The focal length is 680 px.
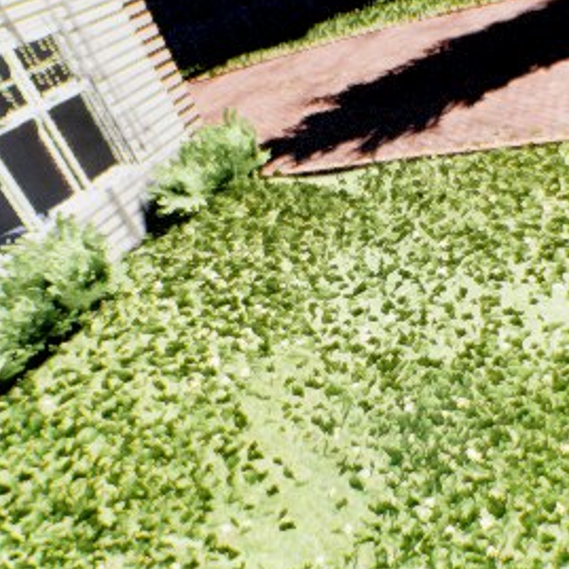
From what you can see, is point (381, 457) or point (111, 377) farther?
point (111, 377)

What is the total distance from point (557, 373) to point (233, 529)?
2.71 m

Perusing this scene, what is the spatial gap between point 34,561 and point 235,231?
14.2 ft

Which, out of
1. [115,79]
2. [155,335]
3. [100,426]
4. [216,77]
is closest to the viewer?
[100,426]

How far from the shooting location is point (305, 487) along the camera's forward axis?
5007mm

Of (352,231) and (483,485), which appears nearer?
(483,485)

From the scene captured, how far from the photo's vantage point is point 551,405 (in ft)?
16.0

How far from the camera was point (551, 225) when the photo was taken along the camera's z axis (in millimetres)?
7098

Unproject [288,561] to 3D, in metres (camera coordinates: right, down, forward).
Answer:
(0.06, 1.83, 4.53)

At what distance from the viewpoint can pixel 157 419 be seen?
5.88 metres

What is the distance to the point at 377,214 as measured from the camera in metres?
8.59

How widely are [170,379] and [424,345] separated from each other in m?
2.30

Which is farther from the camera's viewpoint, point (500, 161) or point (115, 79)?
point (115, 79)

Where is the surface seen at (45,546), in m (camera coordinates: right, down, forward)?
(-1.65, 1.87, 5.15)

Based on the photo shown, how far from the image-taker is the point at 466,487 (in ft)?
14.8

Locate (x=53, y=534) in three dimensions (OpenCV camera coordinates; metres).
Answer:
(-1.59, 1.78, 5.14)

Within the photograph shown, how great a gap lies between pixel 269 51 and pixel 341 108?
10021mm

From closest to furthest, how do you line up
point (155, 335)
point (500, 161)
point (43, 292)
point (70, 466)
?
point (70, 466)
point (155, 335)
point (43, 292)
point (500, 161)

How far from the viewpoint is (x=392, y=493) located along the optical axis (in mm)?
4741

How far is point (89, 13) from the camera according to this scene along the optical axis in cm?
941

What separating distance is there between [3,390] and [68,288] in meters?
1.20

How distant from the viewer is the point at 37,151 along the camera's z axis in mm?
13274

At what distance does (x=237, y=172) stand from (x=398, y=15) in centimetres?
1184
